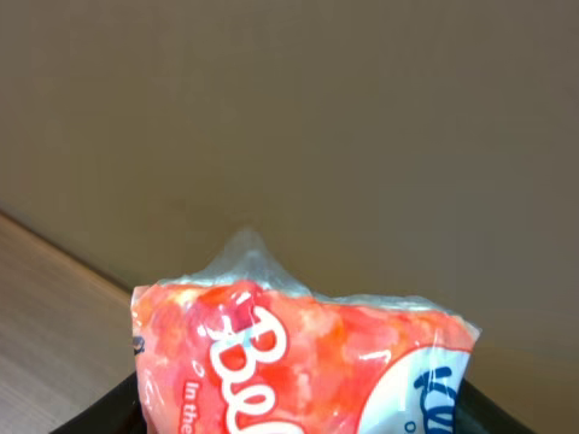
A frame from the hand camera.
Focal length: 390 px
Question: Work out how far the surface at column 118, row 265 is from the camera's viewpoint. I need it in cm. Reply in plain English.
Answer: The surface at column 118, row 265 sits 40.4 centimeters from the camera.

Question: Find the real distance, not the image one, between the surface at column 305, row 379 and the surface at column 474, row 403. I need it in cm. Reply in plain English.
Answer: The surface at column 305, row 379 and the surface at column 474, row 403 sit about 2.8 centimeters from each other.

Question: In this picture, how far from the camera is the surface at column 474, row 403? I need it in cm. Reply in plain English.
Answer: The photo places the surface at column 474, row 403 at a depth of 6.4 centimeters.

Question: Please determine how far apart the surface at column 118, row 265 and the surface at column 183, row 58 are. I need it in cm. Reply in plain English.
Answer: The segment joining the surface at column 118, row 265 and the surface at column 183, row 58 has a length of 24.6 centimeters.

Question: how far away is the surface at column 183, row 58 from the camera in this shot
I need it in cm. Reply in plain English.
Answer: The depth of the surface at column 183, row 58 is 24.1 centimeters.

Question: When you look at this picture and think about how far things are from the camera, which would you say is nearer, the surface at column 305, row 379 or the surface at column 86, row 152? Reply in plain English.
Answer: Of the surface at column 305, row 379 and the surface at column 86, row 152, nearest the camera position is the surface at column 305, row 379.

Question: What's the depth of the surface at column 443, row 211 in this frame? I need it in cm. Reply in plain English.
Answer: The surface at column 443, row 211 lies at roughly 20.6 centimeters from the camera.

